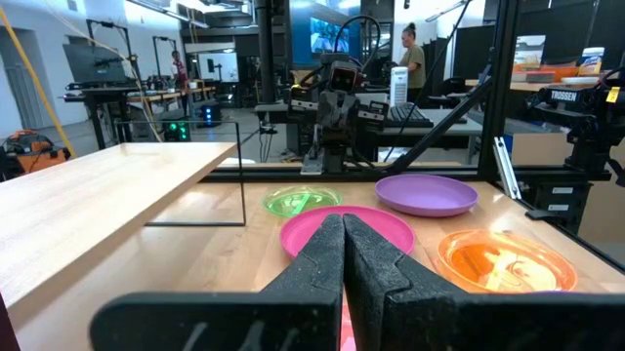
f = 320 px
In this picture, how far from the camera is the surface at (154, 155)? Answer in a sentence. The surface at (154, 155) has a depth from the camera of 0.434 m.
How much more distant from the viewpoint is the surface at (608, 97) than the surface at (126, 255)? Answer in a sentence. The surface at (608, 97) is more remote from the camera than the surface at (126, 255) by 0.220 m.
Compute the depth of the surface at (300, 215) in camera coordinates. Answer in a sentence. The camera sees the surface at (300, 215) at a depth of 0.532 m.
Quick one: depth of the surface at (42, 112)? Answer in a sentence. The camera is separated from the surface at (42, 112) by 4.199 m.
When you look at this photo, can you tell me which of the two, the surface at (76, 124) or the surface at (579, 270), is positioned farther away from the camera that took it? Answer in a sentence. Checking the surface at (76, 124) against the surface at (579, 270), the farther from the camera turns out to be the surface at (76, 124).
